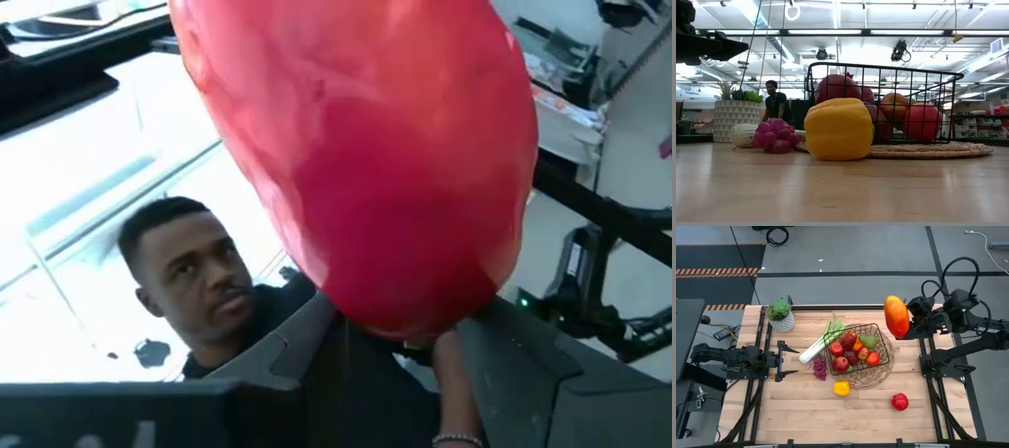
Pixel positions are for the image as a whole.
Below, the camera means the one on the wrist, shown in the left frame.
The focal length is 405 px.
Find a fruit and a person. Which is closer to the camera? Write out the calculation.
Fruit: at (373, 148), depth ≈ 6.6 cm
Person: at (198, 293), depth ≈ 60.5 cm
Compare the depths: 6.6 < 60.5
Closer to the camera: fruit
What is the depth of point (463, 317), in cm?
8.8
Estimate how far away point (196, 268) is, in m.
0.61
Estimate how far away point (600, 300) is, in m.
0.86
